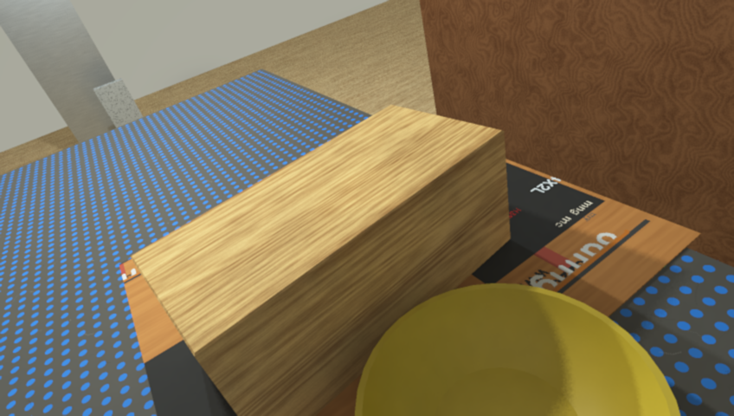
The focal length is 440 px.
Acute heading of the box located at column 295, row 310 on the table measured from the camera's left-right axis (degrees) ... 41
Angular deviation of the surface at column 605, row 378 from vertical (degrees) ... 40
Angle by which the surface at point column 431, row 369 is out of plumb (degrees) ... 48
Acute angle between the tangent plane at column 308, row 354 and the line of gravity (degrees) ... 0
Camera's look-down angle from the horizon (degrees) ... 34
